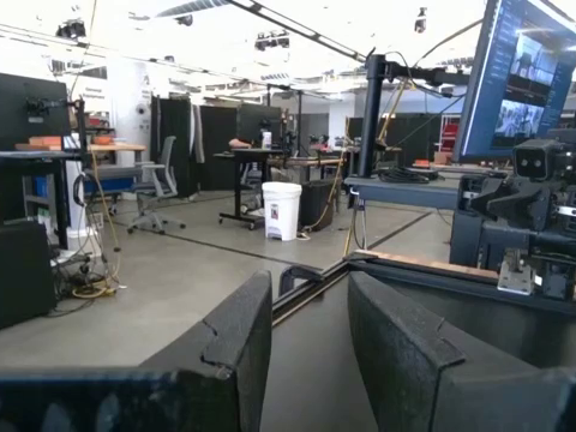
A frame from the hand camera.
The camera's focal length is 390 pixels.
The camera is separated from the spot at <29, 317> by 2.3m.
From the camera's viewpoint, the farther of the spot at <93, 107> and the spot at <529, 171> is the spot at <93, 107>.
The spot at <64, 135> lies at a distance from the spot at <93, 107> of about 3.2m.
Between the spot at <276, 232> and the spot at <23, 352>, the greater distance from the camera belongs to the spot at <276, 232>.
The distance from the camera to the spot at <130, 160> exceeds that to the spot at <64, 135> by 2.2m.
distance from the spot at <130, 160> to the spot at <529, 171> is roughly 5.3m
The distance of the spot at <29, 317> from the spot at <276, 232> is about 2.6m.
